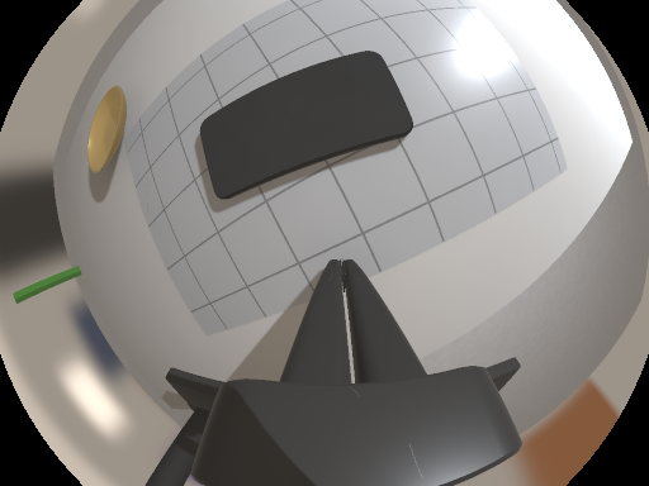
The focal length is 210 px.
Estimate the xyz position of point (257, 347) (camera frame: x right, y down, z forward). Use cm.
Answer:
(-6.4, 10.0, 18.1)

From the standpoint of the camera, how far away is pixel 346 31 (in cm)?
10.7

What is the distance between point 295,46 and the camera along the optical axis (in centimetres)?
11.6

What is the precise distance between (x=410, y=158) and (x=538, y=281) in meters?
1.64

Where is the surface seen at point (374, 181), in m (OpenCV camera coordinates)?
(0.033, -0.040, 0.134)

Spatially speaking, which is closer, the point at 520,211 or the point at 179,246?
the point at 520,211

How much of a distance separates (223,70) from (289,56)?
0.200 feet

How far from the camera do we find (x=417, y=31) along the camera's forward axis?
9.8 cm

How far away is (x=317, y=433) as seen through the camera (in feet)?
0.10

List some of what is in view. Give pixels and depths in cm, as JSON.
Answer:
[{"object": "phone", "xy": [303, 122], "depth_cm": 12.3}, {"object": "bowl", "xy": [112, 130], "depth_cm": 15.2}]

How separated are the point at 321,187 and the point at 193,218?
114 millimetres

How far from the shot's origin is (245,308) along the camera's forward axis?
17.1 centimetres

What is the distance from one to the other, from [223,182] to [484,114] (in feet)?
0.67

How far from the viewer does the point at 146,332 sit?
0.22m

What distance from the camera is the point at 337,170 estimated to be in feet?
0.44

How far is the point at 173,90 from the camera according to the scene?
136 millimetres

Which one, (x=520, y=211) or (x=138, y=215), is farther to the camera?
(x=138, y=215)
